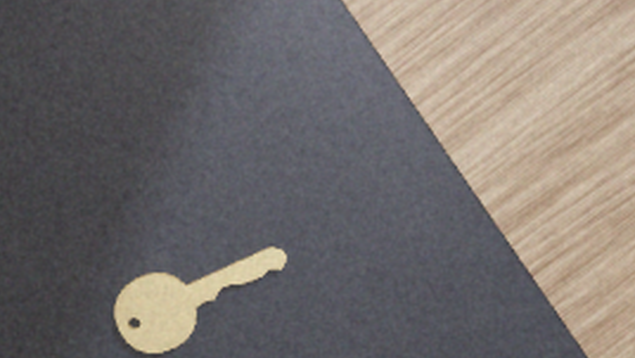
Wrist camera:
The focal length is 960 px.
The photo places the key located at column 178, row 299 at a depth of 0.305 m.
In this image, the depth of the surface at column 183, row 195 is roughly 0.307 m.
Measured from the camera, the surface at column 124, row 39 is 0.301 m away.
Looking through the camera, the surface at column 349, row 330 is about 0.318 m away.
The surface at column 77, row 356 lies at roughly 0.306 m from the camera.
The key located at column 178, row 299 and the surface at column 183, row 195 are 0.033 m apart.
